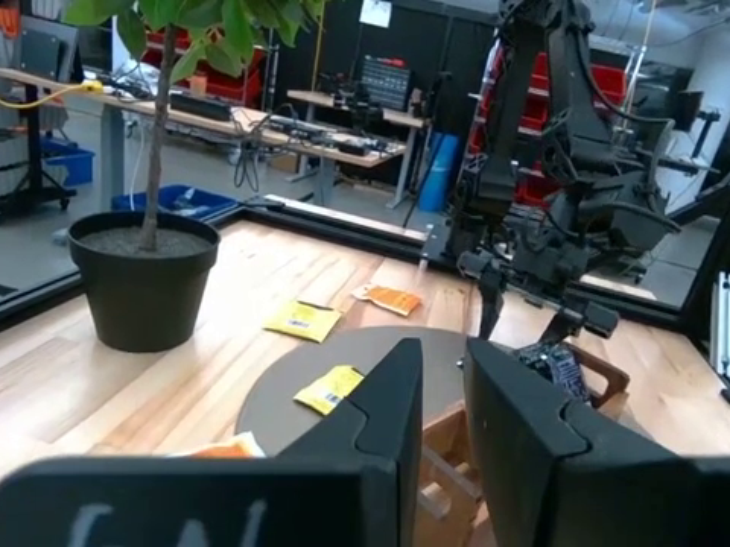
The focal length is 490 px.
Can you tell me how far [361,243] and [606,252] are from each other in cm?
40.6

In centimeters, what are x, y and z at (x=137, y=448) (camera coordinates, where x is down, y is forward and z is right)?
(11.9, 34.3, -15.4)

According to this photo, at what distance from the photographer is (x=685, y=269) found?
333.7 cm

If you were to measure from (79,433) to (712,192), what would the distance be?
2.523 feet

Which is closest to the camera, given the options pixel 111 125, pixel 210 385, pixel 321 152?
pixel 210 385

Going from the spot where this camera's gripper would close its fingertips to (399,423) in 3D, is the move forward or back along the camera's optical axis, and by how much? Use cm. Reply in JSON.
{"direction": "back", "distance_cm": 4.1}

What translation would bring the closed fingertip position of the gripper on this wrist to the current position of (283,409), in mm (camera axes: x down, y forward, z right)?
(91, 296, -83)

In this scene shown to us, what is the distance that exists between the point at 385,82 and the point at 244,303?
11.498ft

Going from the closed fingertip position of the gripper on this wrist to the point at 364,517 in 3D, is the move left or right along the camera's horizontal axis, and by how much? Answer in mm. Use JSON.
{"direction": "left", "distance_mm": 18}

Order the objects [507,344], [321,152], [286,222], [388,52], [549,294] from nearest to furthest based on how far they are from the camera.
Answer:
[549,294] < [507,344] < [286,222] < [321,152] < [388,52]

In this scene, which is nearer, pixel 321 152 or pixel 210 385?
pixel 210 385

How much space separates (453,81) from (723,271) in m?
3.457

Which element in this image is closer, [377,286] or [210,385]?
[210,385]

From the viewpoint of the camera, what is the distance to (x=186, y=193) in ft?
10.436

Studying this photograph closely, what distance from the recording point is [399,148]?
2.466 meters

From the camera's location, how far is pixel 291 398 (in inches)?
16.48

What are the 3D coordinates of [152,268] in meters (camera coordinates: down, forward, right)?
(-0.004, 0.398, -0.166)

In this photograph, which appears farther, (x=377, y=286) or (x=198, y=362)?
(x=377, y=286)

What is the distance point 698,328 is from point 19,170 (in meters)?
3.158

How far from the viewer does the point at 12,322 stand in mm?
445

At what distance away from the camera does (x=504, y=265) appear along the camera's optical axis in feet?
1.797

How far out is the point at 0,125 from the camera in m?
2.597

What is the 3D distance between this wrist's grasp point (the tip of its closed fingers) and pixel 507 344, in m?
0.505

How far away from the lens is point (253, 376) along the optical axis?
441 mm

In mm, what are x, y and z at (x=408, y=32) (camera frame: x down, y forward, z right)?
(-1905, 3875, 346)

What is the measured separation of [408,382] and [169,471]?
5.1 centimetres

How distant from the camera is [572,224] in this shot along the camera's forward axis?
497mm
